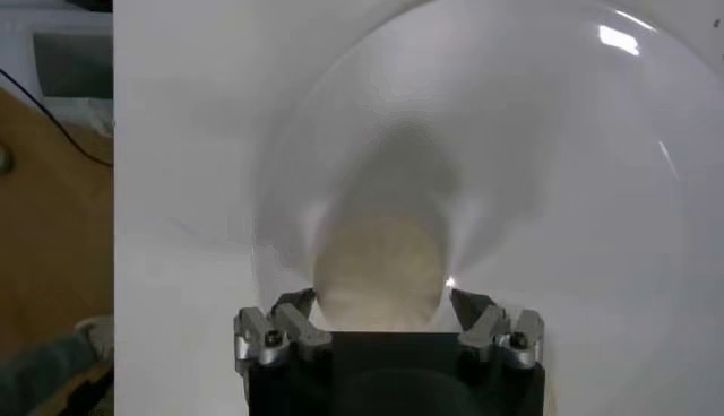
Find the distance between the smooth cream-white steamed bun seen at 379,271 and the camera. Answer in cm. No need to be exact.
Roughly 25 centimeters.
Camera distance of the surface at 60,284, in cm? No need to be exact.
It's roughly 105 centimeters from the lens.
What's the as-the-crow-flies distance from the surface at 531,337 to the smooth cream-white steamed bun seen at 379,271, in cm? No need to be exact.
My estimate is 11 centimeters.
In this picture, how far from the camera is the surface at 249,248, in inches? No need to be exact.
10 inches from the camera.
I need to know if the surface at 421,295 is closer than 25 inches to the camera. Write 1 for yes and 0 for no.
1
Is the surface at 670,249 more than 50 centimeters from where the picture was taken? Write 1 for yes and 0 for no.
0
